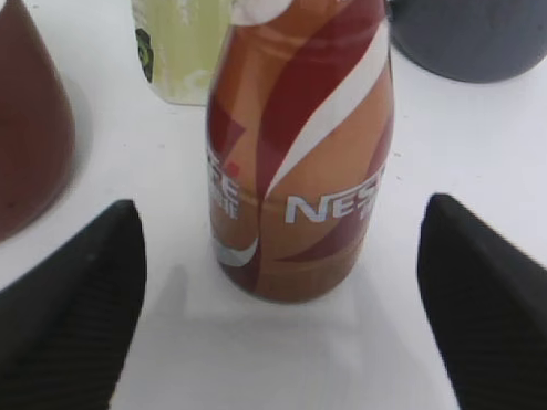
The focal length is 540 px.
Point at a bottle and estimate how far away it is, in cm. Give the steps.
Location: (300, 128)
Edges: (213, 86), (392, 97)
Apparent size = sqrt((392 - 213)**2 + (97 - 86)**2) = 179 px
Actual size ~ 4.9 cm
Distance = focal length * actual size / apparent size = 540 * 4.9 / 179 = 14.8 cm
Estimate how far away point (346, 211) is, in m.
0.156
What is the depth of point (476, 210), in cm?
22.6
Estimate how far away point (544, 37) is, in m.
0.266
